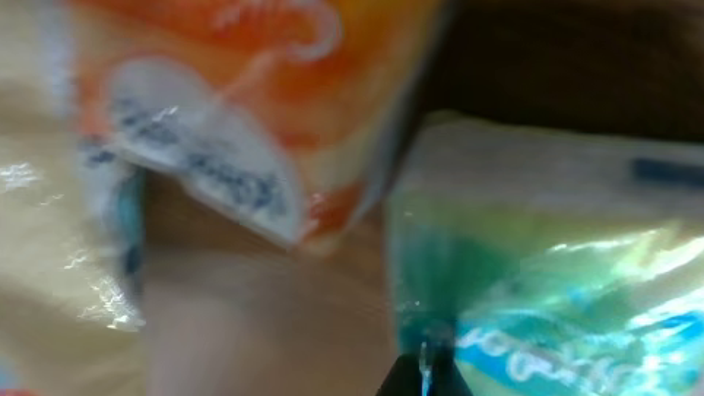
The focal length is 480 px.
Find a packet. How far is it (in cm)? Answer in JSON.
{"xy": [583, 243], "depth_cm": 6.8}
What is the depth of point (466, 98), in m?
0.085
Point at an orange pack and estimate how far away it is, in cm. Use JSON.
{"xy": [253, 44], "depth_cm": 5.7}
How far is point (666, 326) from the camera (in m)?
0.074
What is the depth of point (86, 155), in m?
0.090
